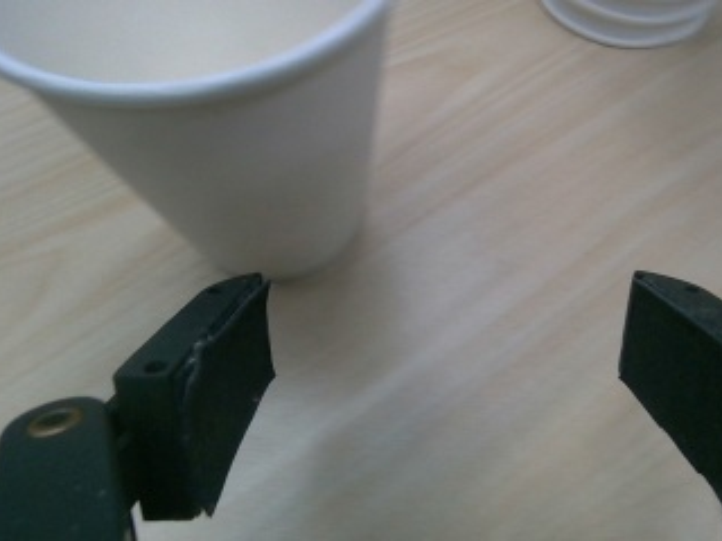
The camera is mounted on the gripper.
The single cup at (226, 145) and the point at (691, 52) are 0.23 metres apart.
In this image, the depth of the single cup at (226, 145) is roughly 0.09 metres.
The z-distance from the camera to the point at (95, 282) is 0.17 metres.
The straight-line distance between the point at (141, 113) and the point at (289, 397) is 0.10 metres.
